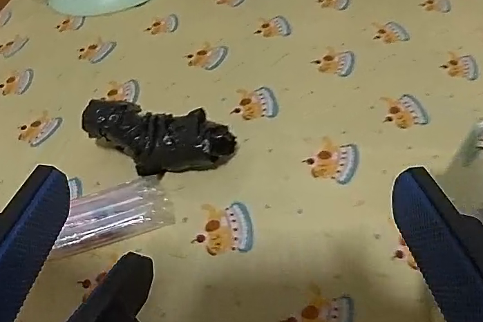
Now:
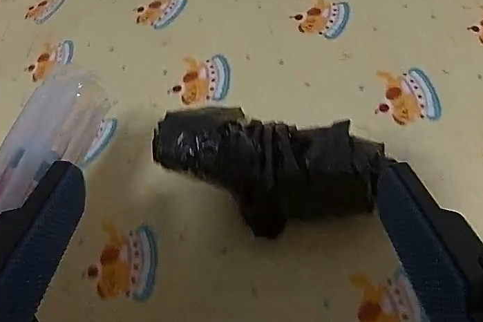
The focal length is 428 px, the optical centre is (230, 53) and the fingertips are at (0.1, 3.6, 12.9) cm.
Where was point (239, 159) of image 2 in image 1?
[132, 125]
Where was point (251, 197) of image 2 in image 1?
[140, 153]
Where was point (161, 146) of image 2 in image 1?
[86, 118]
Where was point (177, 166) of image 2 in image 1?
[95, 131]
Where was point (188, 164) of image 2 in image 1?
[102, 127]
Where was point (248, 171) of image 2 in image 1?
[137, 134]
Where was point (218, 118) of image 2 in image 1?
[122, 104]
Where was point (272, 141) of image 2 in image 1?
[154, 120]
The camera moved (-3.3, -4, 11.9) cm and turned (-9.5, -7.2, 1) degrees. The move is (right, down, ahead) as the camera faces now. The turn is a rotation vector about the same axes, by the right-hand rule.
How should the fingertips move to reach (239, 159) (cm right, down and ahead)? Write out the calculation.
Same point in image 1: (132, 125)
Lens distortion: small
Corrected for the turn = (132, 125) rotated by (9.5, 7.2, -1) degrees = (189, 54)
Disparity in y = 54 - 159 = -105 px
Pixels from centre = 54 - 53 = 1 px
Depth = (focal length * move down - pixels from centre * move ahead) / disparity = (428 * (-4) - 1 * 11.9) / (-105) = (-1712 - 11.9) / (-105) = -1723.9 / (-105) = 16.4 cm
Right of the camera = (x - centre x) * depth / focal length = (239 - 230) * 16.4 / 428 = 0.3 cm
Down from the camera = (y - centre y) * depth / focal length = (159 - 53) * 16.4 / 428 = 4.1 cm
Offset = (right, down, depth) - fingertips = (0.3, 4.1, 16.4) - (0.1, 3.6, 12.9) = (0.2, 0.5, 3.5) cm
Would the fingertips close on that exact spot? no
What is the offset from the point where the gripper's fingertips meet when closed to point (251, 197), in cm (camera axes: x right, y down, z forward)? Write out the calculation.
Same point in image 1: (140, 153)
Lens distortion: small
Corrected for the turn = (140, 153) rotated by (9.5, 7.2, -1) degrees = (198, 80)
Disparity in y = 80 - 197 = -117 px
Pixels from centre = 80 - 53 = 27 px
Depth = (focal length * move down - pixels from centre * move ahead) / disparity = (428 * (-4) - 27 * 11.9) / (-117) = (-1712 - 321.3) / (-117) = -2033.3 / (-117) = 17.4 cm
Right of the camera ~ 0.9 cm
Down from the camera ~ 6.1 cm
Offset = (right, down, depth) - fingertips = (0.9, 6.1, 17.4) - (0.1, 3.6, 12.9) = (0.8, 2.5, 4.5) cm
Would the fingertips close on that exact spot? no
